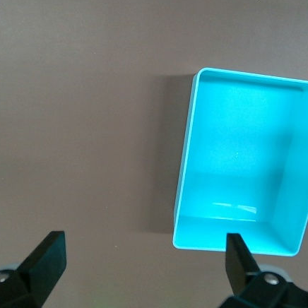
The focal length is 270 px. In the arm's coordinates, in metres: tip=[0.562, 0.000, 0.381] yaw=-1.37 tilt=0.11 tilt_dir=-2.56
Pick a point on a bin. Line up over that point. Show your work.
Bin: at (243, 152)
Where the gripper would land: (150, 127)
Gap right in the picture ≈ 0.187 m
Gap up in the picture ≈ -0.055 m
Picture right, in the arm's axes = (cos(yaw), sin(yaw)) = (cos(-1.37), sin(-1.37)) = (0.199, -0.980)
Picture up, in the arm's axes = (-sin(yaw), cos(yaw)) = (0.980, 0.199)
Move = gap right * picture right + gap up * picture up = 0.187 * (0.199, -0.980) + (-0.055) * (0.980, 0.199) = (-0.017, -0.194) m
Target = tip + move = (0.562, 0.000) + (-0.017, -0.194) = (0.545, -0.194) m
Distance to move = sqrt((-0.017)^2 + (-0.194)^2) = 0.195 m
Lined up already (within 0.02 m)? 0.195 >= 0.02, so no
